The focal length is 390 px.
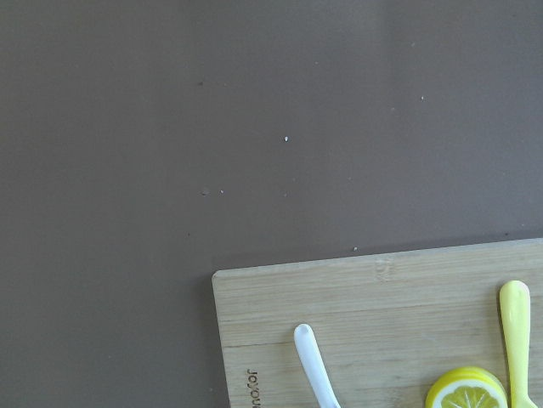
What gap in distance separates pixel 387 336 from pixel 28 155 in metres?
0.36

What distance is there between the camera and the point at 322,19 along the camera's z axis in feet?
1.04

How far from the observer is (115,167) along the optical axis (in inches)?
13.92

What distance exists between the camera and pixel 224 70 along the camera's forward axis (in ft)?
1.09

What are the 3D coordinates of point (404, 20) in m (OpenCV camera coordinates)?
(0.105, -0.145, 0.311)

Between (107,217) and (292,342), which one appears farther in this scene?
(107,217)

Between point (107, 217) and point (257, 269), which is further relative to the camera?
point (107, 217)

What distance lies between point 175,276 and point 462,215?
25.1 centimetres

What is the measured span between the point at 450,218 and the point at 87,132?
12.71 inches

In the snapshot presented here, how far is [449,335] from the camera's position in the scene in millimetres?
313

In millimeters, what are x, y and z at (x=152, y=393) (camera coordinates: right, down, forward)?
(-112, 178, 369)

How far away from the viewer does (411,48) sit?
31.2cm

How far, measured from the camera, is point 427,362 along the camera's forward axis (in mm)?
317

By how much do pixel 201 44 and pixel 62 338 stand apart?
0.992 ft

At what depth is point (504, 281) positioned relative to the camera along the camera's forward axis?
30.4 centimetres

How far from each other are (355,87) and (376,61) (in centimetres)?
2.6

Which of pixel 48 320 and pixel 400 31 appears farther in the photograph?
pixel 48 320

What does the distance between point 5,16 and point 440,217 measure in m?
0.42

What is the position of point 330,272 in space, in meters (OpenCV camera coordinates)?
(0.049, 0.056, 0.321)

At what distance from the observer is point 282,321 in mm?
330

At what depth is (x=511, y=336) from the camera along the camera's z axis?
29.8 cm
